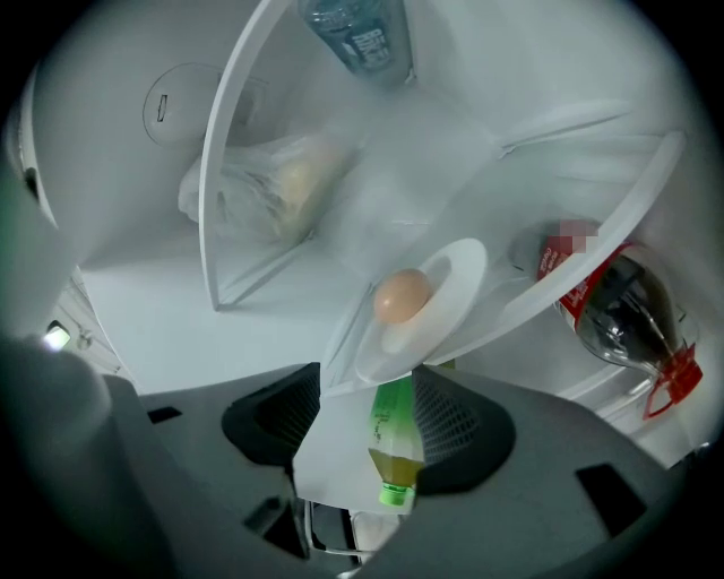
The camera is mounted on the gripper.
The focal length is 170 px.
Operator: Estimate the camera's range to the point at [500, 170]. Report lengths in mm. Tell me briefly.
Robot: It's about 208 mm away.
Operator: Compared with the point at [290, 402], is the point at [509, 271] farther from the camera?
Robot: Yep.
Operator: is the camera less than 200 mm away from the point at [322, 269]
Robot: Nope.
